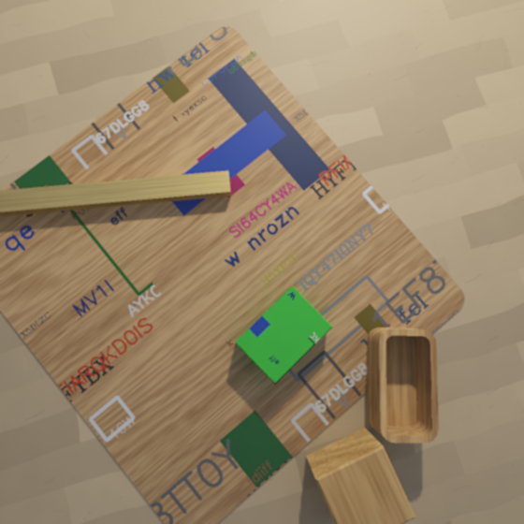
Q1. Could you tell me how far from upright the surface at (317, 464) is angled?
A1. Roughly 0 deg.

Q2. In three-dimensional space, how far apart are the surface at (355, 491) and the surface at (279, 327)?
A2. Roughly 11.1 centimeters.

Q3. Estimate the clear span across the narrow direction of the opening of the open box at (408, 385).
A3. Roughly 3.0 centimeters.

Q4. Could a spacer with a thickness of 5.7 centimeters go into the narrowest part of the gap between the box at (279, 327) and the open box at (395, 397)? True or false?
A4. False.

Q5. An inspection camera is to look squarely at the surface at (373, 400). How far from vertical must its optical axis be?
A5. Roughly 90 deg.

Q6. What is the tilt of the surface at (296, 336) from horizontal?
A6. Roughly 0 deg.

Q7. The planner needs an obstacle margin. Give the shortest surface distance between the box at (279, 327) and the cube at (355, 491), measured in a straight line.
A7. Roughly 5.8 centimeters.

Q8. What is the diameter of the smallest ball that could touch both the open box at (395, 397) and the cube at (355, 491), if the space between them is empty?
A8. Roughly 0.5 centimeters.

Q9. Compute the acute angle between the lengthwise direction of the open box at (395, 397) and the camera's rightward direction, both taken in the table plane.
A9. Roughly 89 deg.

